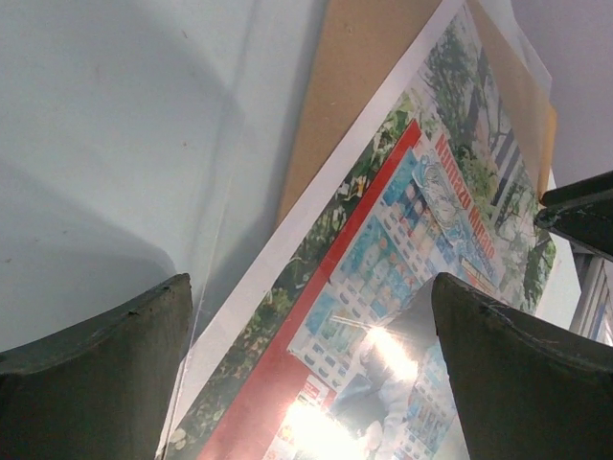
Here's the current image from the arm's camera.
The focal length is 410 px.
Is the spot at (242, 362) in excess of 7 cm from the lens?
Yes.
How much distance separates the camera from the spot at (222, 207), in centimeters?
16.0 cm.
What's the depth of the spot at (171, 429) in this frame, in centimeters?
14.8 cm.
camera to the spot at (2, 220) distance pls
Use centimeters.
11.5 cm.
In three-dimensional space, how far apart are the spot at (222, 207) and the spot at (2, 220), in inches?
2.7 in.
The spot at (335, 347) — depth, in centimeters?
20.1 cm.
